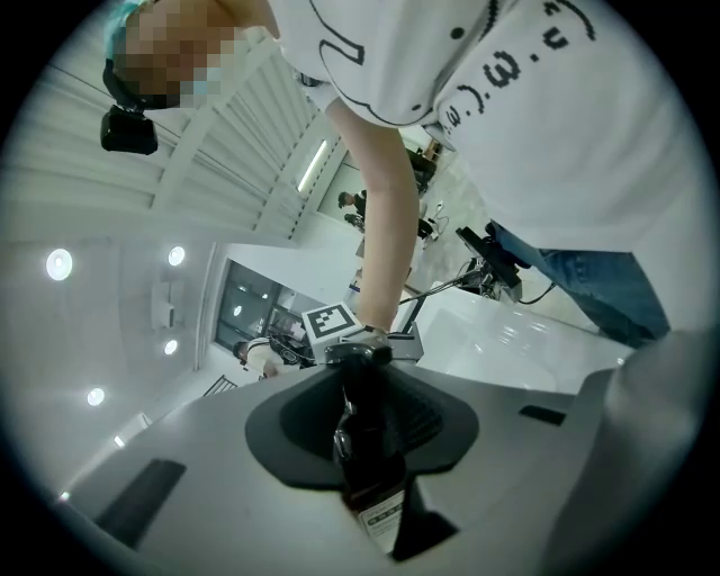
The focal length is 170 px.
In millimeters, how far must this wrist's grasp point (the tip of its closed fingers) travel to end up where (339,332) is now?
88

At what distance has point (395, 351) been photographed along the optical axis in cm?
20.0

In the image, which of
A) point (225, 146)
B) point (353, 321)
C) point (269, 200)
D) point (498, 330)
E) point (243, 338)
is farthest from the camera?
point (243, 338)

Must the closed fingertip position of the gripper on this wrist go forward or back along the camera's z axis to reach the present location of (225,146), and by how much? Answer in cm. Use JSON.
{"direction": "forward", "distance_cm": 112.5}

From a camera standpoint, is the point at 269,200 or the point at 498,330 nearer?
the point at 498,330

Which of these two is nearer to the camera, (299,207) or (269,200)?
(269,200)

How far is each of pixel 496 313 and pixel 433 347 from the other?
222 mm

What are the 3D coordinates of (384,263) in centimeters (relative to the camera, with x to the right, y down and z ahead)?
(4.1, -2.8, 25.0)

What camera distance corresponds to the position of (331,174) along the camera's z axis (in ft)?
13.20

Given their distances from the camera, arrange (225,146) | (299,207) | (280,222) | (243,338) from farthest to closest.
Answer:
(243,338), (299,207), (280,222), (225,146)

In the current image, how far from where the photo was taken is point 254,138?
1.55 meters

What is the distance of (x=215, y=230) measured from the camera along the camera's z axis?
1503 millimetres

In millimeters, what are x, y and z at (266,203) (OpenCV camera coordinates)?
(-1550, -1362, 2523)

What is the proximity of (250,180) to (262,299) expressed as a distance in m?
3.65

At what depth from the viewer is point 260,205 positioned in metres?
2.43

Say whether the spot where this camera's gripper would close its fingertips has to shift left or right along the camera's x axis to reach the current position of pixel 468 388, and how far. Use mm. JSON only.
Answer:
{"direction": "right", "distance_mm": 41}

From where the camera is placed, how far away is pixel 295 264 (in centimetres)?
439.6

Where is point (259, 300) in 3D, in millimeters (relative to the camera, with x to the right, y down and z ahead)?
(-2963, 553, 4694)

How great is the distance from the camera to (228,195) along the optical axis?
1.68 m

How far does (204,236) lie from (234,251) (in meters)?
3.38

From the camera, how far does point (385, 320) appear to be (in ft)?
0.84

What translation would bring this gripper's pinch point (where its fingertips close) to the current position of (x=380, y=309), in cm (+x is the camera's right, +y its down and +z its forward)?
(2.8, -1.2, 14.4)

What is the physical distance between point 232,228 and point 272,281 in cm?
299.7

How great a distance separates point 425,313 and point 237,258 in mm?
5190

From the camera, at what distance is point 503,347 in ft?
0.80

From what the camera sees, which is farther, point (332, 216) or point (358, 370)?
point (332, 216)

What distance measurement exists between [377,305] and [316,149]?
4092 mm
